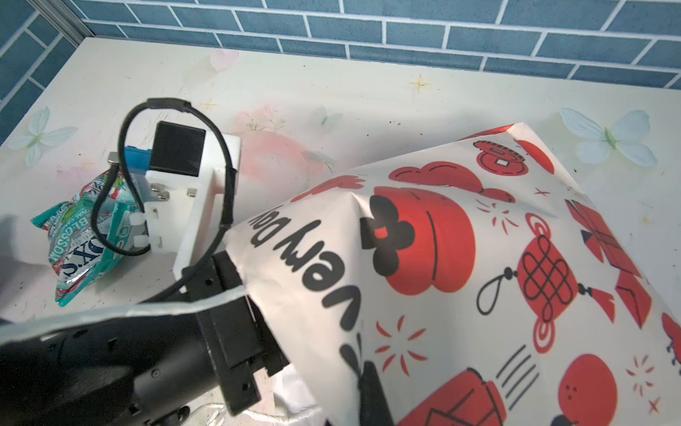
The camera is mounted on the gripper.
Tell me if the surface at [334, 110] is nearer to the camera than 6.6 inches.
No

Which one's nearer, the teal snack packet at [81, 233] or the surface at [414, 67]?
The teal snack packet at [81, 233]

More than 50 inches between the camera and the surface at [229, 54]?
No

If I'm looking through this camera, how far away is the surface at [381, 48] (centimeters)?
44.4 centimeters

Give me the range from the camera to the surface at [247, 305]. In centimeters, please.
13.7 centimeters

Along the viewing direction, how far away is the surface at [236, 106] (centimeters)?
43.9 centimeters

